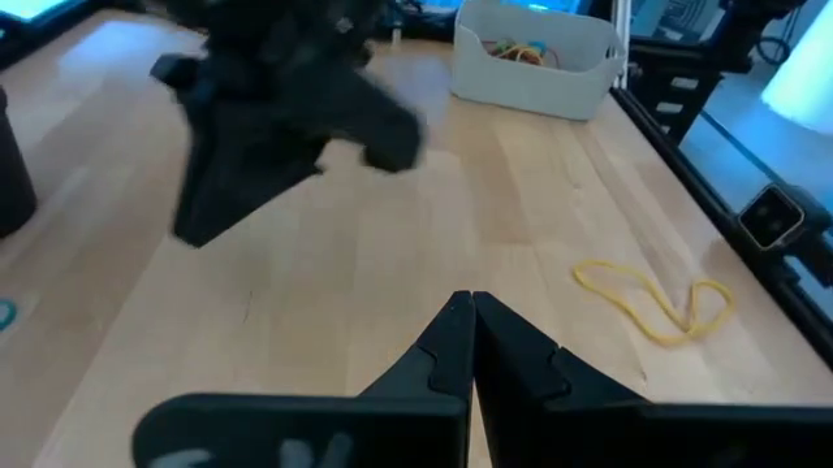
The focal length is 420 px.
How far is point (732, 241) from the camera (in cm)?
37.7
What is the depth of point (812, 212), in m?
0.322
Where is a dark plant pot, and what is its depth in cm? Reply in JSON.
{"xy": [18, 202], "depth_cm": 28.7}
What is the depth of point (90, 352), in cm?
23.5
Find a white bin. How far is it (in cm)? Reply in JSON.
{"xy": [562, 91], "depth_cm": 48.1}
